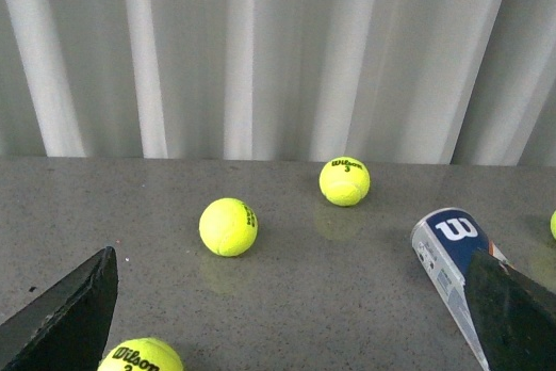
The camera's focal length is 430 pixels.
### Forward gap along the gripper's pointing direction between gripper tips and the can at pixel (446, 237) (mm)? Return JSON.
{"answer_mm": 256}

### How far is the can at pixel (446, 237) laterally from where the fingertips are (mm)? Return JSON. Use signs: + is right.
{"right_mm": 188}

